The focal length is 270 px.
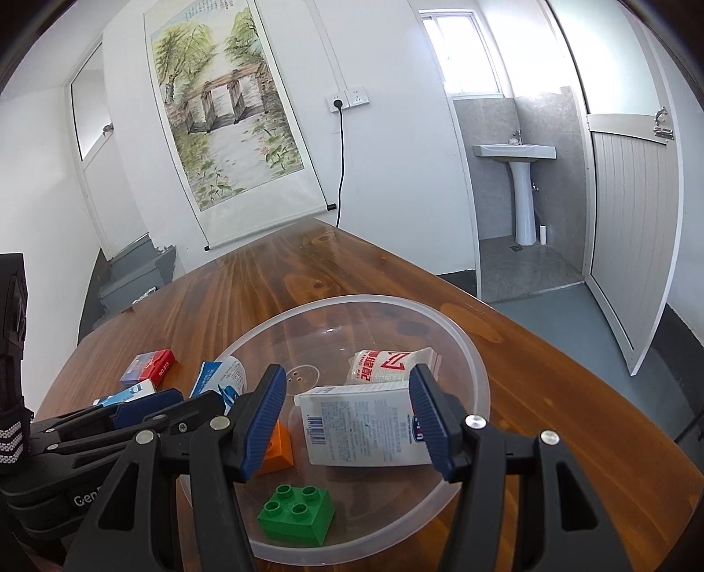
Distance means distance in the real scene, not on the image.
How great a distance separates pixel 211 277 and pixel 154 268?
105.0cm

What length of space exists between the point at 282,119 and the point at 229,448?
1275 millimetres

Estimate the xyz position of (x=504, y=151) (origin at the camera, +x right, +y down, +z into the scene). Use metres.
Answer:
(1.073, -1.014, 1.403)

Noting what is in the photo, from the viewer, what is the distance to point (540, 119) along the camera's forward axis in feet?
3.736

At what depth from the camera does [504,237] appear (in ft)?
6.333

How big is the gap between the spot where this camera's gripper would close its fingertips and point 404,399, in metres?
0.032

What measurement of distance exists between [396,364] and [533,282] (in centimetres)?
163.4

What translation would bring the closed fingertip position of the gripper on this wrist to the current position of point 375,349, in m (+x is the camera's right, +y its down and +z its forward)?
(0.024, 0.006, 0.105)

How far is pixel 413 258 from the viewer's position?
127.3 centimetres

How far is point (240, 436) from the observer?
0.226 feet

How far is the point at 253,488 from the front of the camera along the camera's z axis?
5.72 inches

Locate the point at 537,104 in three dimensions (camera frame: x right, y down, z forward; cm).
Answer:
(125.9, -129.7, 109.1)

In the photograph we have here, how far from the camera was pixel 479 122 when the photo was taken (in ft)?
4.936

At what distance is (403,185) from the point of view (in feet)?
3.578

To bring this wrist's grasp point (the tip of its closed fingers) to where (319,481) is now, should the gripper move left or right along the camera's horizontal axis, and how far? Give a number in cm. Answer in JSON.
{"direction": "left", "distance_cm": 1.9}

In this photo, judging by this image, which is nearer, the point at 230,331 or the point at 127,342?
the point at 230,331

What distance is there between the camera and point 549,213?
149.6 centimetres

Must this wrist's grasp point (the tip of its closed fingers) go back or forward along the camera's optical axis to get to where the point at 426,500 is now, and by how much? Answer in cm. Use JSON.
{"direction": "back", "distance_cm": 4.0}

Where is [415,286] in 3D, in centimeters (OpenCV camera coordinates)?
(7.9, -1.6, 30.5)

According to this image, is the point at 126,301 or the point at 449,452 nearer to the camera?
the point at 449,452

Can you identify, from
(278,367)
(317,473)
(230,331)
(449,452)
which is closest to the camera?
(449,452)

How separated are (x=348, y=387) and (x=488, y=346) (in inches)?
4.91

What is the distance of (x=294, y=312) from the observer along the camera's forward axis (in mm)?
262

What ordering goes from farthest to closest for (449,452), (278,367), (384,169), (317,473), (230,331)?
(384,169) > (230,331) > (317,473) > (278,367) > (449,452)

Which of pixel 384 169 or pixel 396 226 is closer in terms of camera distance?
pixel 384 169

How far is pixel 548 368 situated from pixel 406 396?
12.3cm

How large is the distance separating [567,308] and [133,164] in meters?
2.644
